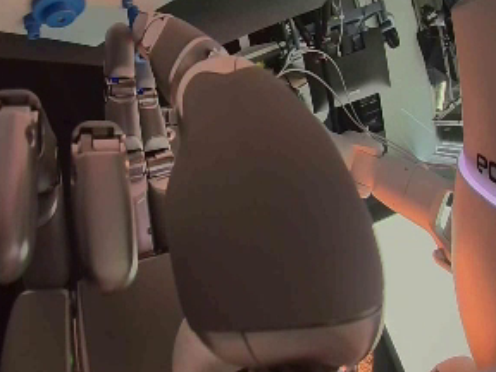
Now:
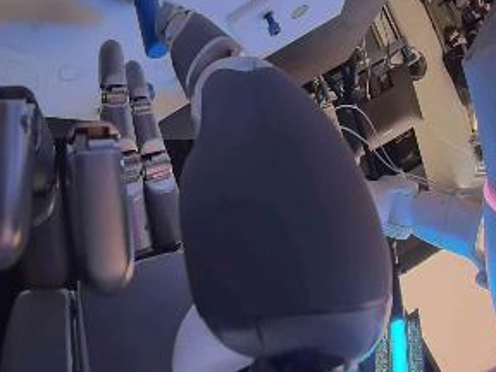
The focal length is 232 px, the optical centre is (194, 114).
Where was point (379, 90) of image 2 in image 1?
[351, 49]
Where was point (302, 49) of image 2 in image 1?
out of view
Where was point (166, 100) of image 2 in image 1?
[105, 13]
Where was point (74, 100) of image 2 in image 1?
out of view
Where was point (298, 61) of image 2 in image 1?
out of view
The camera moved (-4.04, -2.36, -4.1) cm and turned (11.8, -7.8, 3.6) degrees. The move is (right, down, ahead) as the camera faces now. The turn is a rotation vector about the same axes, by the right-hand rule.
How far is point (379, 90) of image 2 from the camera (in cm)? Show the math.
Same point in image 1: (351, 49)
Lens distortion: too large to triangulate
Depth by eye ≈ 125.4 cm
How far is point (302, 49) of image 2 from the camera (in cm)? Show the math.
Same point in image 1: out of view, so can't triangulate
Depth by eye ≈ 40.6 cm
